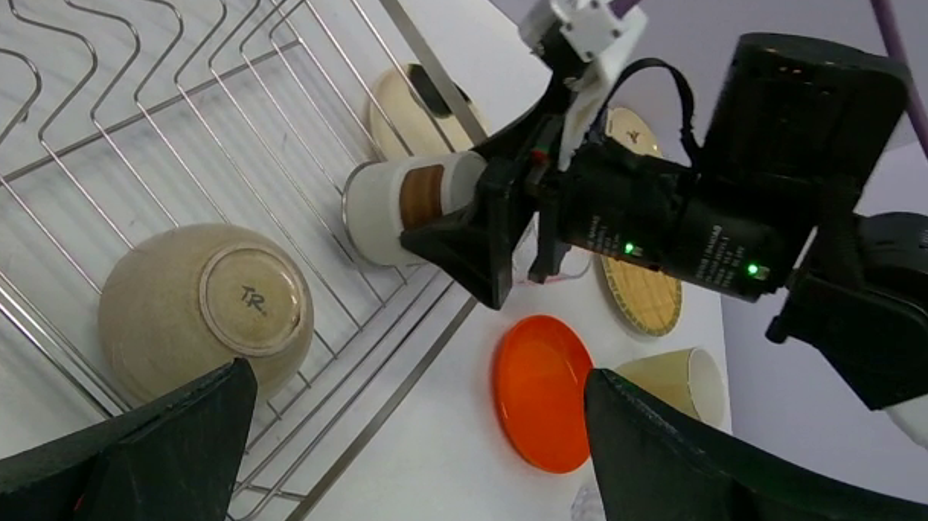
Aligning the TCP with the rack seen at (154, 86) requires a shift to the left.
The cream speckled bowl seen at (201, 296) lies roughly 180 millimeters from the fingertips.
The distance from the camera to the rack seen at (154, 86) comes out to 392 millimeters.
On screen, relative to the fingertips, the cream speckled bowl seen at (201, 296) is higher.
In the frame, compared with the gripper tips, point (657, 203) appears higher.
